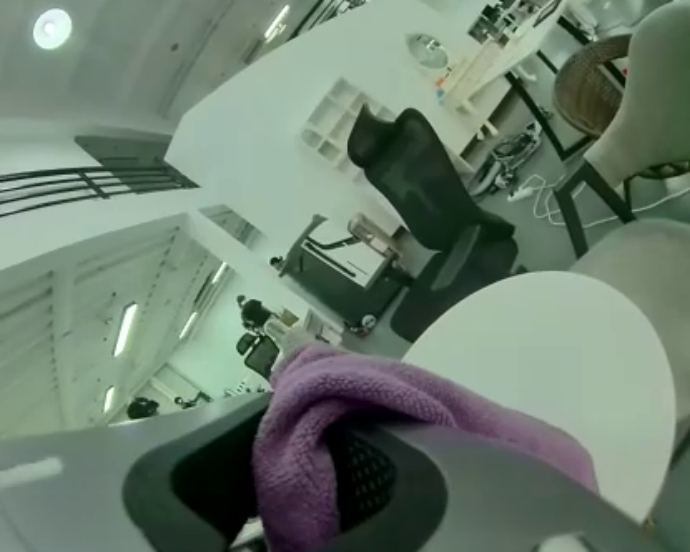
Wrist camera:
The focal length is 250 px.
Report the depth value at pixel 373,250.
Approximately 247.2 centimeters.
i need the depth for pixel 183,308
Approximately 436.3 centimeters.
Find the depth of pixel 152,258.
Approximately 276.4 centimeters.
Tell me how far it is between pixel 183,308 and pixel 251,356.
Approximately 239.3 centimeters.
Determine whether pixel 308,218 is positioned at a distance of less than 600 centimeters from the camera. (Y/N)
Y.
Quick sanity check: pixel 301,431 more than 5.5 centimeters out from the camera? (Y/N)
Y.
